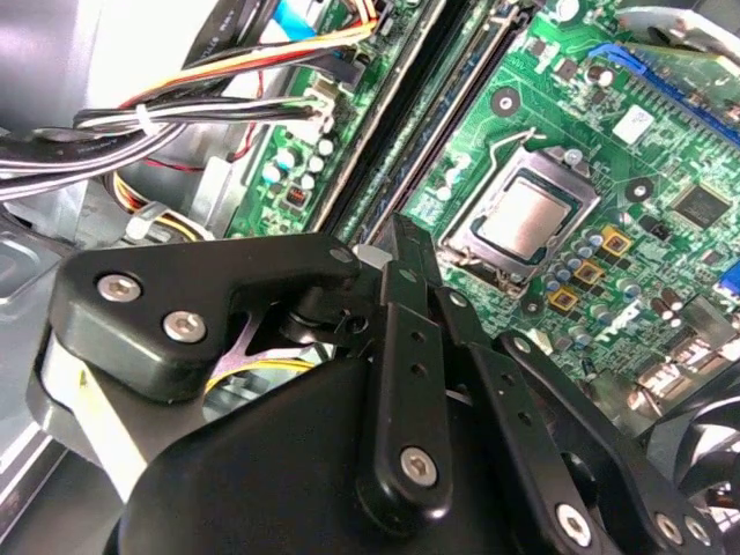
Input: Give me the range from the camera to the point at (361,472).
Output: Depth: 6.6cm.
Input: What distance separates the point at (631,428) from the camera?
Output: Its depth is about 23.9cm.
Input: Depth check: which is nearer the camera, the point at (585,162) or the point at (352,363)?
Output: Should be the point at (352,363).
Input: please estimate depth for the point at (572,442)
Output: Close to 10.2cm.
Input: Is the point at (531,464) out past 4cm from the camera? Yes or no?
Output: yes
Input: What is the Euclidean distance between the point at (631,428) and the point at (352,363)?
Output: Just about 21.6cm.
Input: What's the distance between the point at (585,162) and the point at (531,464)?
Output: Just about 16.2cm.
